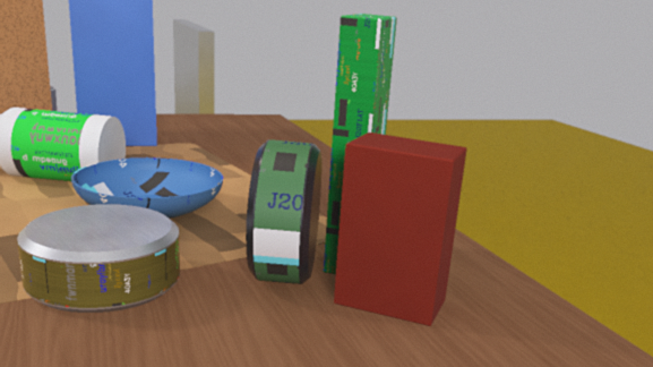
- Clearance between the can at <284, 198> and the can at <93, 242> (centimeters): 4
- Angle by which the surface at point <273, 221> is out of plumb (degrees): 11
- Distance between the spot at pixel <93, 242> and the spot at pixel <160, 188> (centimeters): 19
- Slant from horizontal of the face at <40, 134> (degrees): 58
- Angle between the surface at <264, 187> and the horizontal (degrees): 54
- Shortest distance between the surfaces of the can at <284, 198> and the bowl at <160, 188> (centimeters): 6
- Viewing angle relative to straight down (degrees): 74
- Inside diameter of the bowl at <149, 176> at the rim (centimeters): 11
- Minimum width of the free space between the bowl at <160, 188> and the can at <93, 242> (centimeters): 3
